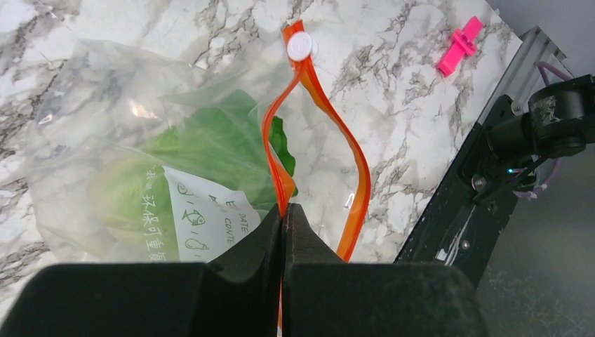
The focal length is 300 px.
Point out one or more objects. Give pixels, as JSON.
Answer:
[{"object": "orange-red zipper", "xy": [363, 175]}, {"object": "lettuce", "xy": [203, 144]}]

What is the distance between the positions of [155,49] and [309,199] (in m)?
0.245

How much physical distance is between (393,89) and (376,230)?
210 mm

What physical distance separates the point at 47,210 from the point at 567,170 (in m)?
0.765

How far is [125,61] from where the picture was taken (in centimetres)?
32.6

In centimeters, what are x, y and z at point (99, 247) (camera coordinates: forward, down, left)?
(28.2, 7.0, 18.8)

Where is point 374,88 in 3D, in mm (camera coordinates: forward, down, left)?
(437, -120, -106)

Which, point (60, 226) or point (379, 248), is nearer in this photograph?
point (60, 226)

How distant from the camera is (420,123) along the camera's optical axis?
1.484 ft

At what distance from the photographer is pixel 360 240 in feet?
1.232

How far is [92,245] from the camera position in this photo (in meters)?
0.280

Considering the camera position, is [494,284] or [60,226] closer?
[60,226]

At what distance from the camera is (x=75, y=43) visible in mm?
313

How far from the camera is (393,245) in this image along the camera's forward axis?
390 millimetres

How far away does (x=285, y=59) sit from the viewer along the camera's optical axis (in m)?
0.397

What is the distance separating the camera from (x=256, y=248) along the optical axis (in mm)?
89

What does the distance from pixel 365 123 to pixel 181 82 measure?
0.238 m

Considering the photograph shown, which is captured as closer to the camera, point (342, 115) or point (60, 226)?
point (60, 226)
